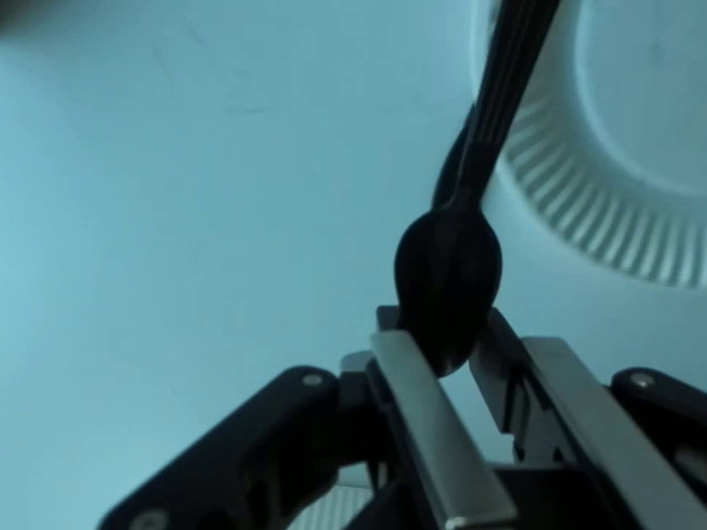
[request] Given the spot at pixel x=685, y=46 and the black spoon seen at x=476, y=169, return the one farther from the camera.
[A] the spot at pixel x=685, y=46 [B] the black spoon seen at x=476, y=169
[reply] A
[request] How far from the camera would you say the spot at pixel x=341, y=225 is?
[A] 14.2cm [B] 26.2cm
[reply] B
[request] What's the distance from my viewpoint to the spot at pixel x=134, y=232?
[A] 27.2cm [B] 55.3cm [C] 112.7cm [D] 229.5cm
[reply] A
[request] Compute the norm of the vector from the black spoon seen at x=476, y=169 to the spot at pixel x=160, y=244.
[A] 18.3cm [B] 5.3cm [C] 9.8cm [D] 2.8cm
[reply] A
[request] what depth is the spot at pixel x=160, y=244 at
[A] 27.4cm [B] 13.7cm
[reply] A
